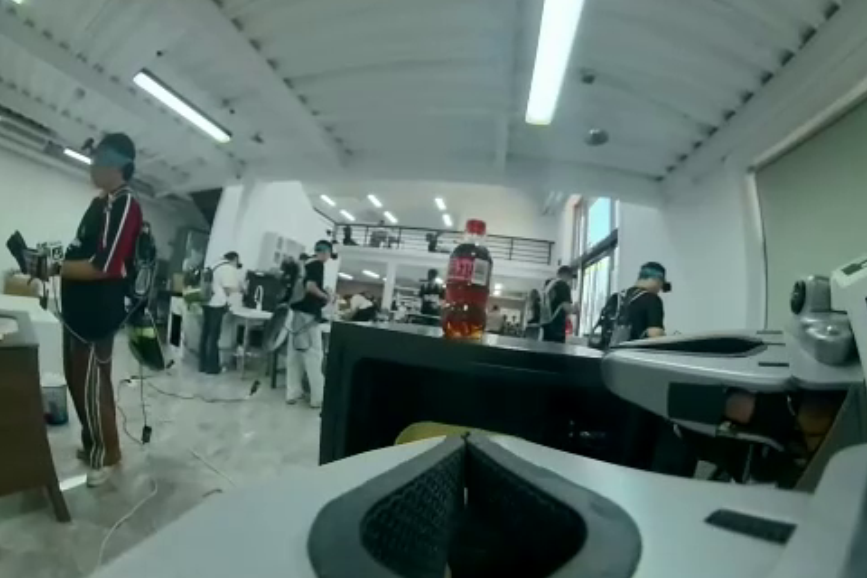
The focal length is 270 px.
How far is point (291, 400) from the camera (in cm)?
231.4
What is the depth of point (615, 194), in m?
2.621
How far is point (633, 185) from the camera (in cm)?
258.2
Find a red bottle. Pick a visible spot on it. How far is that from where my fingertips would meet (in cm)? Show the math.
Where the fingertips would meet: pixel (470, 423), depth: about 11.0 cm
Red bottle: pixel (468, 271), depth: about 33.6 cm
Ahead = object depth - fingertip depth = 33.6 - 11.0 = 22.6 cm
Right of the fingertips: about 1.3 cm
Down from the fingertips: about -8.7 cm
Total distance = sqrt(ahead^2 + right^2 + down^2) = sqrt(22.6^2 + 1.3^2 + (-8.7)^2) = 24.3 cm
